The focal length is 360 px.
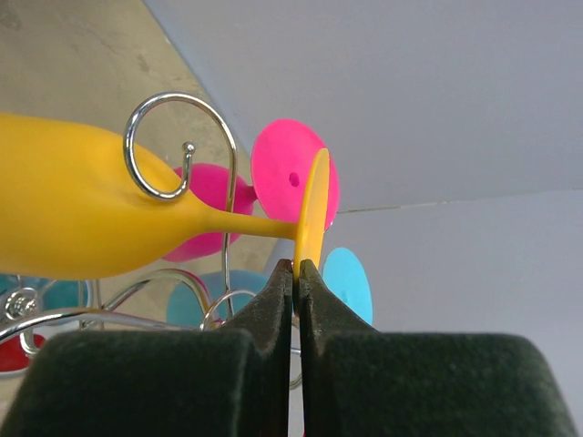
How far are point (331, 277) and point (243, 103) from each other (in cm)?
46.9

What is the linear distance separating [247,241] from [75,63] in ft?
1.247

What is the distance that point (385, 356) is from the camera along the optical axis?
1.28 inches

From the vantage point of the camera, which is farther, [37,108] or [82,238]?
[37,108]

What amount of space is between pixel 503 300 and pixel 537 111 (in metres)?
0.263

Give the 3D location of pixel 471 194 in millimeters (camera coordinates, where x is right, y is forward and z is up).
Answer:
(305, 623, 51)

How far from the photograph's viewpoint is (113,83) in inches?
18.74

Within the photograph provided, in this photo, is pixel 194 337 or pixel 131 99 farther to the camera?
pixel 131 99

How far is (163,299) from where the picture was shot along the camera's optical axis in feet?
1.706

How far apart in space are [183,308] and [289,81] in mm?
401

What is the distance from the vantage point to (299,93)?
1.905ft

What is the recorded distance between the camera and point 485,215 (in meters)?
0.595

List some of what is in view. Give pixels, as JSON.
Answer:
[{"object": "yellow wine glass", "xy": [92, 214]}]

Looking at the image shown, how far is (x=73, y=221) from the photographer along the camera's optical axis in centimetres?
14.9

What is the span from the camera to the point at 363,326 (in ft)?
0.262

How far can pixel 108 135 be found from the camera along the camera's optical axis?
0.548 feet

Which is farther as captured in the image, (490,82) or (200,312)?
(490,82)

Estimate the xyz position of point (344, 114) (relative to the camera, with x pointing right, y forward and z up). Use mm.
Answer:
(77, 585, 179)
